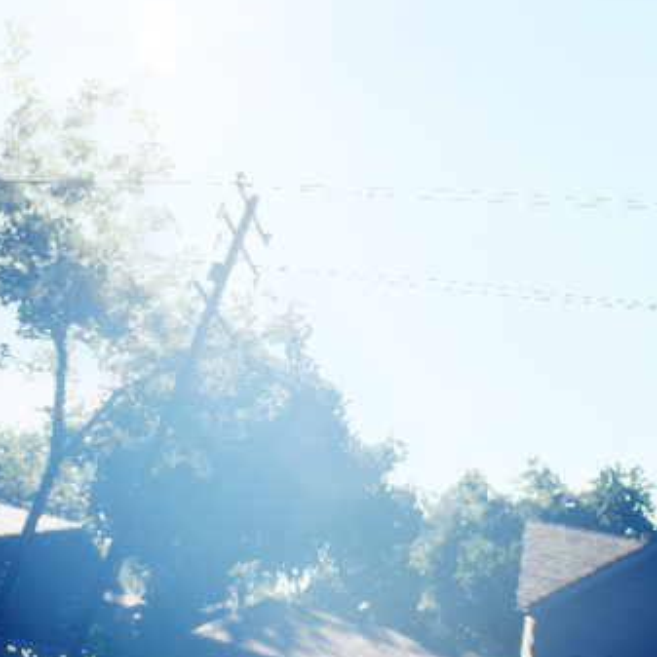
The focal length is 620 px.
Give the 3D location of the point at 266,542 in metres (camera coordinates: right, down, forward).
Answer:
(-5.37, 18.39, 51.29)

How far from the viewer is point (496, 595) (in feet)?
168

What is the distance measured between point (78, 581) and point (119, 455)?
47.3 feet

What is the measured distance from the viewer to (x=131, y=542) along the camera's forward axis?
146ft

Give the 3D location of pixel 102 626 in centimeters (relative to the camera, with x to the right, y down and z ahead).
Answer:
(-1631, 2168, 4287)

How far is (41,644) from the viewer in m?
29.0

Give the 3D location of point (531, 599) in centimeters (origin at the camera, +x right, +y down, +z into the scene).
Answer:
(653, 896, 2015)

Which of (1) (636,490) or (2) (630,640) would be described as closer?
(2) (630,640)

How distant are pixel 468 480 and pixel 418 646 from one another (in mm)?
41585

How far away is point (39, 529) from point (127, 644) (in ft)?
59.9

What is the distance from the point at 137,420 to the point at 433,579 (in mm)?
44514

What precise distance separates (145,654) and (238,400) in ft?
62.7

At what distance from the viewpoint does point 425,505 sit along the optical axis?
78.3m

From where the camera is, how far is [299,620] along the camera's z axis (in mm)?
23872

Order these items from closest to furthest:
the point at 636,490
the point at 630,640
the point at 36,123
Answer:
the point at 630,640, the point at 36,123, the point at 636,490

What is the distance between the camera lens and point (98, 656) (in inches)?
1617

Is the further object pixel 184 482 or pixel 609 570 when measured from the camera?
pixel 184 482

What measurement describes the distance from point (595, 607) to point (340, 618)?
33.7ft

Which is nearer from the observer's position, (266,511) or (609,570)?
(609,570)

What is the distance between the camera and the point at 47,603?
2936cm

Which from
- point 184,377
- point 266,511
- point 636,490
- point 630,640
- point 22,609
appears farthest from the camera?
point 636,490

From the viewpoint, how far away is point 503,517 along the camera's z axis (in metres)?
56.5

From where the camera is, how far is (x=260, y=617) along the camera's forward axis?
23442mm
